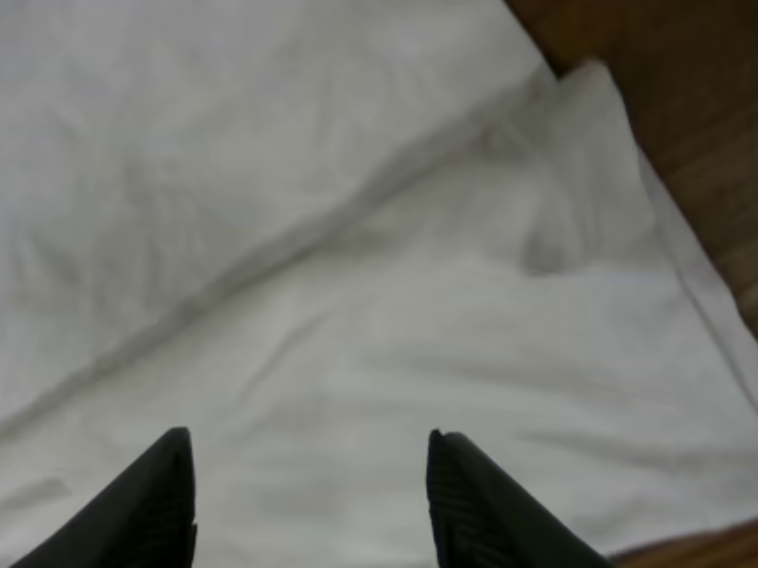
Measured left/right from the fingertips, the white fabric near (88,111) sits 70 mm left.
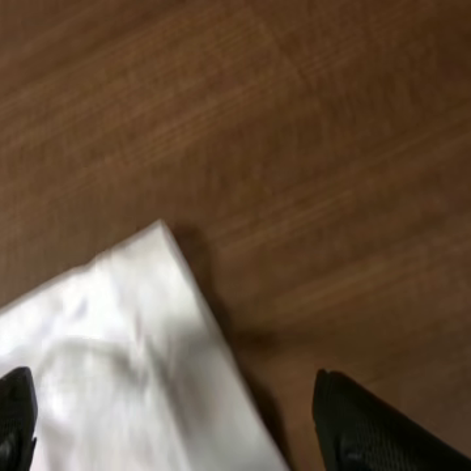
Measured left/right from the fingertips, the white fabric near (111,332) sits 23 mm left.
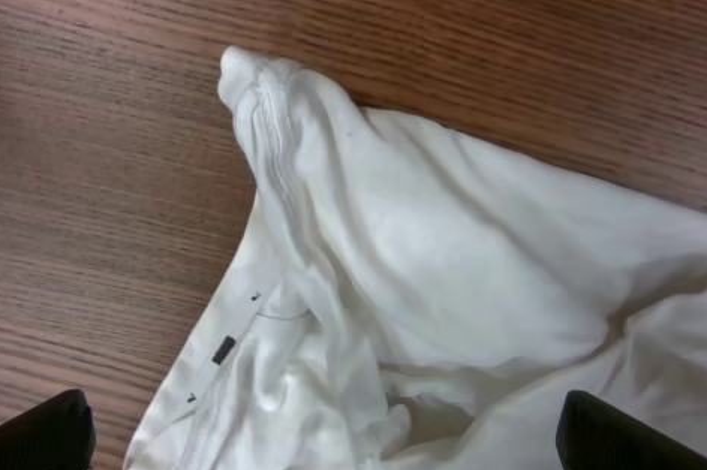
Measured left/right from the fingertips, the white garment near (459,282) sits 48 mm right.
